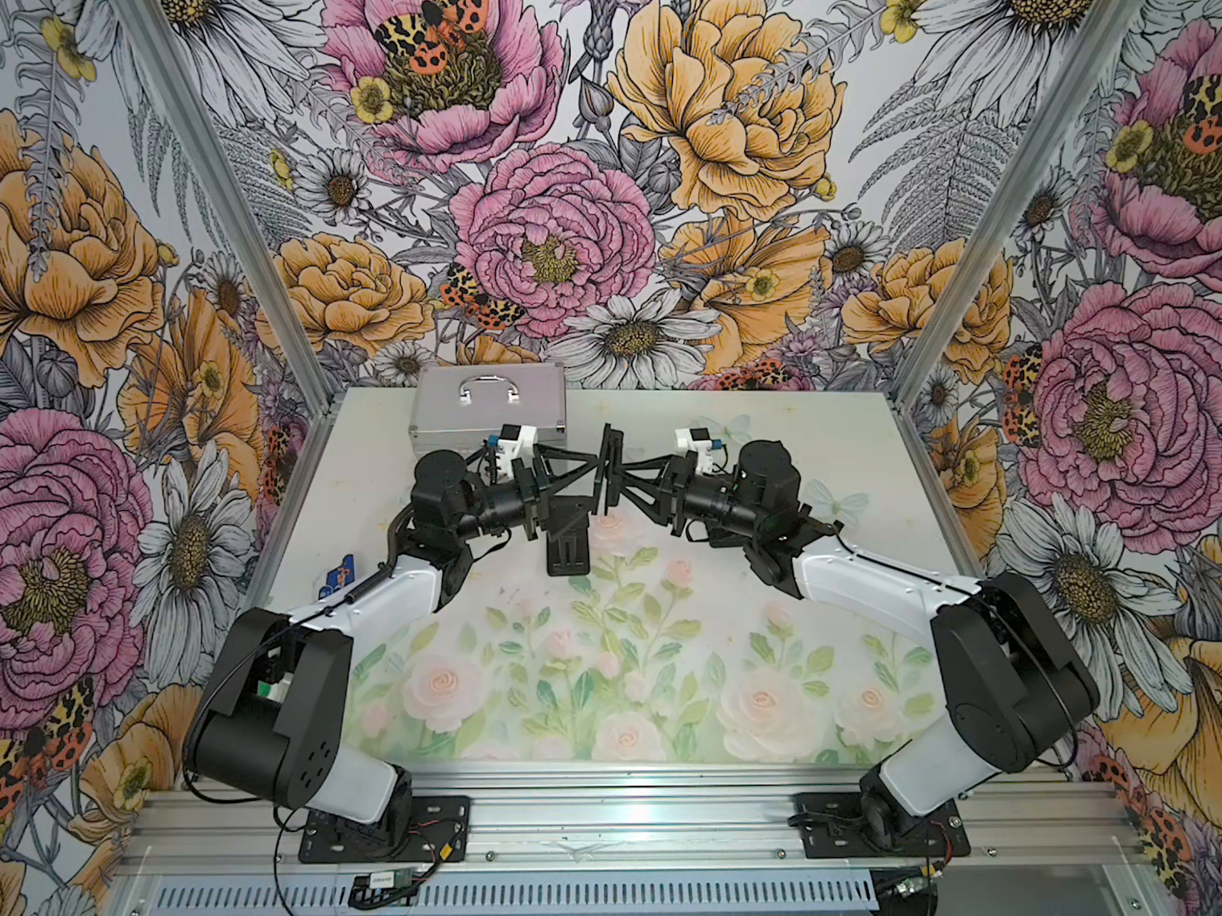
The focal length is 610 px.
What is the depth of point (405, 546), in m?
0.678
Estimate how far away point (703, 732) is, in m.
0.838
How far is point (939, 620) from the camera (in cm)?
48.2
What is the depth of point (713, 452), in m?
0.822
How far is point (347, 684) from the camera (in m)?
0.482
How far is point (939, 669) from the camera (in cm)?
49.1
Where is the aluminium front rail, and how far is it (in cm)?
(272, 832), 72.4 cm
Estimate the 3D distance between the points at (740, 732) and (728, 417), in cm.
59.1
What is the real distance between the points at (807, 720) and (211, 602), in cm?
88.1
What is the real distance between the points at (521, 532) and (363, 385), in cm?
50.3
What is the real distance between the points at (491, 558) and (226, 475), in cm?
48.9
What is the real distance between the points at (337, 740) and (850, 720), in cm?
68.1
